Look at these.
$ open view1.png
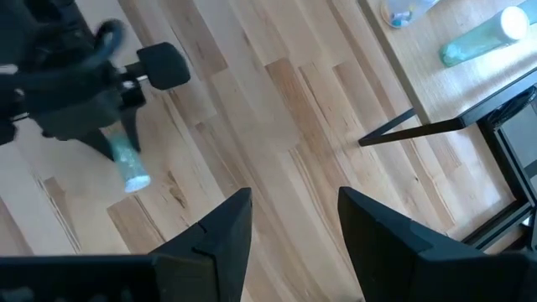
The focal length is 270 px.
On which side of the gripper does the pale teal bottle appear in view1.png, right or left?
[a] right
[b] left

a

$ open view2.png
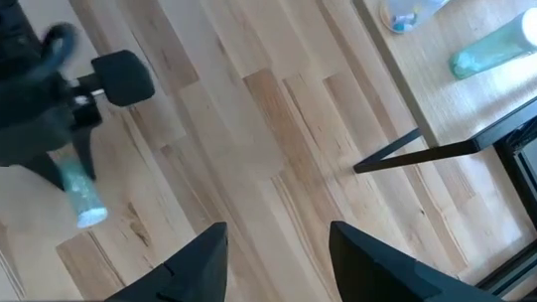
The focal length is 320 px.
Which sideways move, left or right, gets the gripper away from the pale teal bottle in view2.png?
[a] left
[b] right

a

